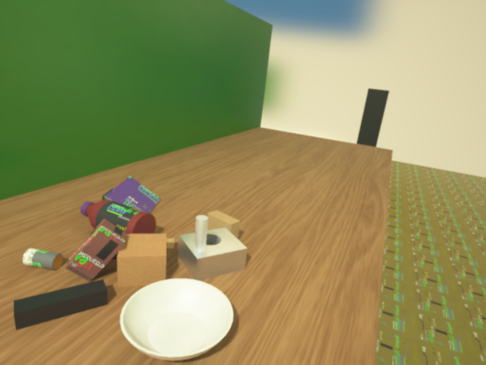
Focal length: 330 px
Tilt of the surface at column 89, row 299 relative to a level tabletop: 90 degrees
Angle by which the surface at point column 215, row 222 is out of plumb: 0 degrees
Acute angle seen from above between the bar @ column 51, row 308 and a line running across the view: 33 degrees
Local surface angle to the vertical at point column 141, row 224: 0 degrees
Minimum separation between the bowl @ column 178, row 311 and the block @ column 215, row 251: 4.4 cm
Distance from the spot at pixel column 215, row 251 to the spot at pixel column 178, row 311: 11.6 cm
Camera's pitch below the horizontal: 19 degrees
